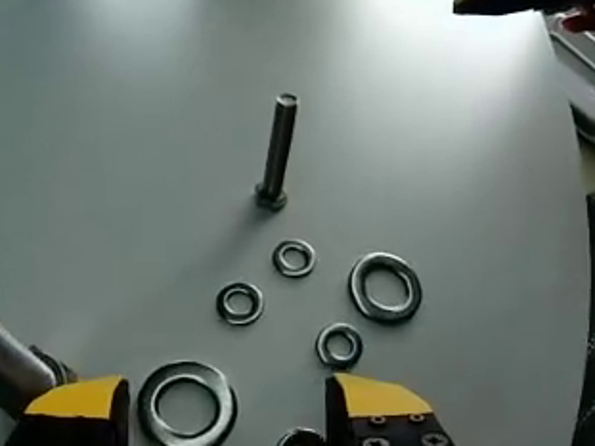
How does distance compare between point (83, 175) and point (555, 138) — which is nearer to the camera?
point (83, 175)

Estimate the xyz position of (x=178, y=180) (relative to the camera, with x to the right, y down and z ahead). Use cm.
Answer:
(-6.0, -2.2, 20.0)

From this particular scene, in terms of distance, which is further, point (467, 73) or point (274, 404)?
point (467, 73)

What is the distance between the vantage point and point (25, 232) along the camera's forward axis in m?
0.161

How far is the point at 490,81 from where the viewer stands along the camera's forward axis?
1.169ft

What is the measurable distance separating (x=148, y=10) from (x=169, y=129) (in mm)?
192

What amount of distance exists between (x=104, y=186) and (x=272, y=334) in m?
0.112

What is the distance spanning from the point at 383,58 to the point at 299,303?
253 mm

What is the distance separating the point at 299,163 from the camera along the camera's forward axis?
224 mm

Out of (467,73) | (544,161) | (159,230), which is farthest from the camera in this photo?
(467,73)

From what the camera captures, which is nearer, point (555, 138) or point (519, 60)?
point (555, 138)

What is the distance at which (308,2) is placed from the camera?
39.4 cm

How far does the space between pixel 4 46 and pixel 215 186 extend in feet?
0.850

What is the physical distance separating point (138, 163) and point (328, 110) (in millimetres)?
130

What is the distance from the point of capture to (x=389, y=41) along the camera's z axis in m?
0.362

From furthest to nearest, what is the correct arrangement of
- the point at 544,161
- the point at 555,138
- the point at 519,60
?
1. the point at 519,60
2. the point at 555,138
3. the point at 544,161

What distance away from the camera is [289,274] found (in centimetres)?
17.7

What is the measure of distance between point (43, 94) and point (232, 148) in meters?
0.144

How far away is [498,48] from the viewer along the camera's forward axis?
43.2 centimetres

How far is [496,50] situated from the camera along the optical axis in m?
0.425

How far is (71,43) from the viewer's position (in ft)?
0.903

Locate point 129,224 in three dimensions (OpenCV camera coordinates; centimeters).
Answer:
(-7.8, 0.1, 17.7)

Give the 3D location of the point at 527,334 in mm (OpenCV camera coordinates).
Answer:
(122, 57, 181)
